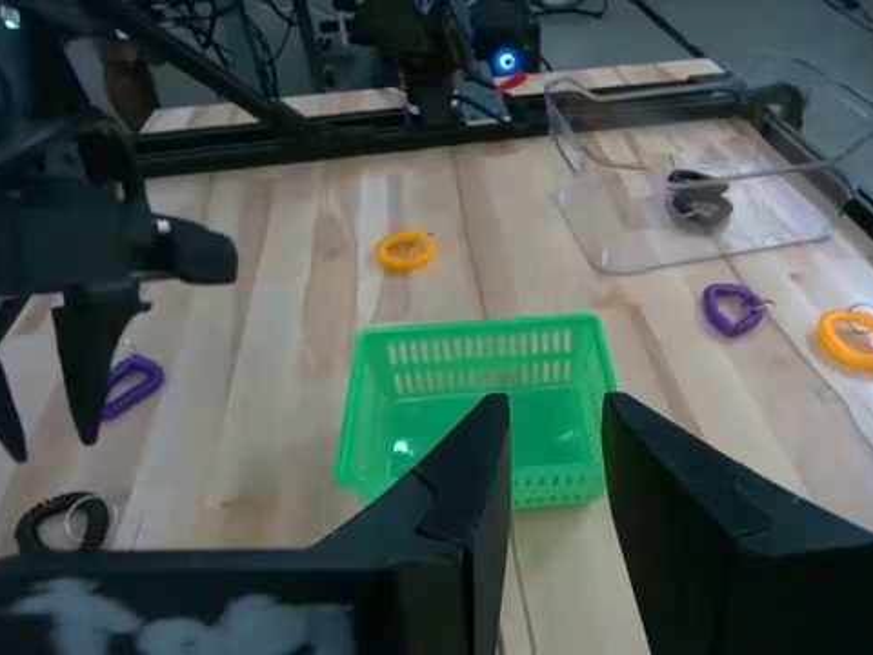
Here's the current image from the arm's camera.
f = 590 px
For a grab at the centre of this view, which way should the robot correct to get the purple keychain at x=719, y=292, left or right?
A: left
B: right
B
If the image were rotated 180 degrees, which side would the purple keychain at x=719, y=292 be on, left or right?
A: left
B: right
A
